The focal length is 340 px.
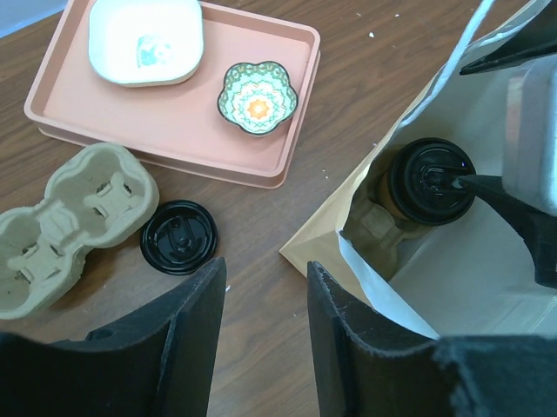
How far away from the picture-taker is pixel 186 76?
436 mm

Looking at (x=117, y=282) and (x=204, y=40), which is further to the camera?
(x=204, y=40)

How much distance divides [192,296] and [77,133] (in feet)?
1.36

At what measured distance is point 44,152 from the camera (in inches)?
17.52

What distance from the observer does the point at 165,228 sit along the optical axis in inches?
16.23

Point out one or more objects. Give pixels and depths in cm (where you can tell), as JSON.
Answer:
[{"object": "takeout coffee", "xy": [431, 181], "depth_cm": 32.7}, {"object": "patterned bowl", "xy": [256, 95], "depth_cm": 44.9}, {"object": "orange tray", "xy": [174, 131], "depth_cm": 44.3}, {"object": "bag", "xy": [349, 235]}, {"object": "white square dish", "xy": [146, 38], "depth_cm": 46.2}, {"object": "empty cup carrier", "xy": [61, 217], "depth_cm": 36.4}]

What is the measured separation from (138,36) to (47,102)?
0.15m

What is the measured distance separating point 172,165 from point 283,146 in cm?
14.7

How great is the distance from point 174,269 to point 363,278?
26.9 cm

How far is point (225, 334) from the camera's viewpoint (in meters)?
0.41

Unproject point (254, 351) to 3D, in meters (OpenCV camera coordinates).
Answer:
(-0.036, 0.169, 0.407)

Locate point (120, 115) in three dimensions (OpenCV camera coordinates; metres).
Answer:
(-0.215, -0.127, 0.443)

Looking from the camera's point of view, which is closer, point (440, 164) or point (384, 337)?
point (384, 337)

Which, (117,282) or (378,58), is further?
(378,58)

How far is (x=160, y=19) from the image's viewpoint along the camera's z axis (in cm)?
46.0

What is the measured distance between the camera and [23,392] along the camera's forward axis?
36 millimetres

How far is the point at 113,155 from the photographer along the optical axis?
0.39 metres

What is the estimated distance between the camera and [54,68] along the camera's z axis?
441 millimetres
